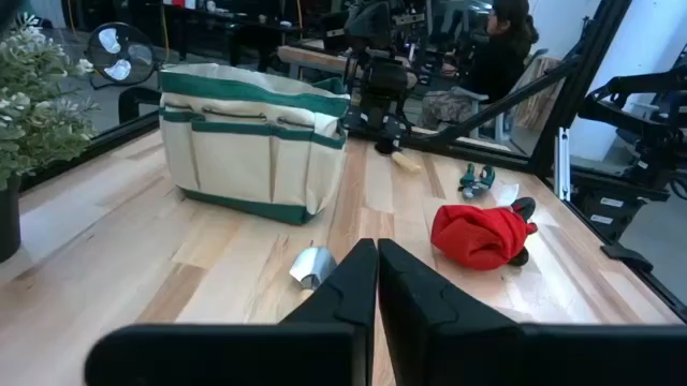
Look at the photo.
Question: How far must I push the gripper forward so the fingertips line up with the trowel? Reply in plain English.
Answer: 190mm forward.

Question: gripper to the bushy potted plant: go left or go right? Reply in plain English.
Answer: From what I can see, left.

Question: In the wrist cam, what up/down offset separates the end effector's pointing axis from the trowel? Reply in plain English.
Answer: 121mm down.

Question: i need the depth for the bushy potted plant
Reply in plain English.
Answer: Its depth is about 232mm.

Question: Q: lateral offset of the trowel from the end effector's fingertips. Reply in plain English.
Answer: 41mm left or so.

